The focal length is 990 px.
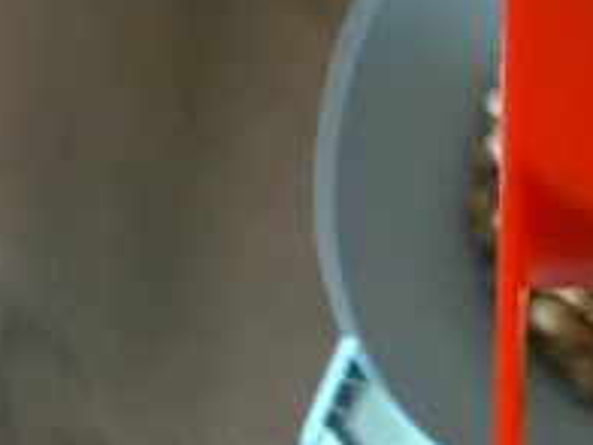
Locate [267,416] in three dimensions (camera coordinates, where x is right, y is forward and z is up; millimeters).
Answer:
(-9, 340, -66)

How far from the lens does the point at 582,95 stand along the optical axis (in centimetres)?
8.7

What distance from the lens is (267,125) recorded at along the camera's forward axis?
14.25 inches

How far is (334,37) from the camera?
34.0 centimetres

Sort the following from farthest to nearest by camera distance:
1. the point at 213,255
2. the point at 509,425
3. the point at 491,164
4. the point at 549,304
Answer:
the point at 213,255 → the point at 491,164 → the point at 549,304 → the point at 509,425

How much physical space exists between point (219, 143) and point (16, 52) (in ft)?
0.599

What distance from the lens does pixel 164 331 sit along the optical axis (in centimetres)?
39.3

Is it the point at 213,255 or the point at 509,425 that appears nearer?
the point at 509,425

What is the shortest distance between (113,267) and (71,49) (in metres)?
0.114

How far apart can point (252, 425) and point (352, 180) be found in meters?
0.166

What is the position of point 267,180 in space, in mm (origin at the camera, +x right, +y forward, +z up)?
(-8, 357, 15)

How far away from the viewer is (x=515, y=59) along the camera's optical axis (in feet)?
0.285

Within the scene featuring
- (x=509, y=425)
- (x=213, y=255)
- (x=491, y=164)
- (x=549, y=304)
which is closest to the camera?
(x=509, y=425)

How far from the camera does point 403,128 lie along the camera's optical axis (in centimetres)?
20.5

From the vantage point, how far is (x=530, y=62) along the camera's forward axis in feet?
0.284

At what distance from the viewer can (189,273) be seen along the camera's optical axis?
38.7cm

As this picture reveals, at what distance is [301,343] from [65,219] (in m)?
0.171

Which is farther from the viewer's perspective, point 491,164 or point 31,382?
point 31,382

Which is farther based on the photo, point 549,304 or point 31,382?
point 31,382

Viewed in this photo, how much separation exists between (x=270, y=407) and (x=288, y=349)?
2.1 cm

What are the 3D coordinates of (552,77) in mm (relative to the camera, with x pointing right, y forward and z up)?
(23, 87, 13)

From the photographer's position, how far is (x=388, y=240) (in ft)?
0.658

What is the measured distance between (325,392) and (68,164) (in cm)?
21.8
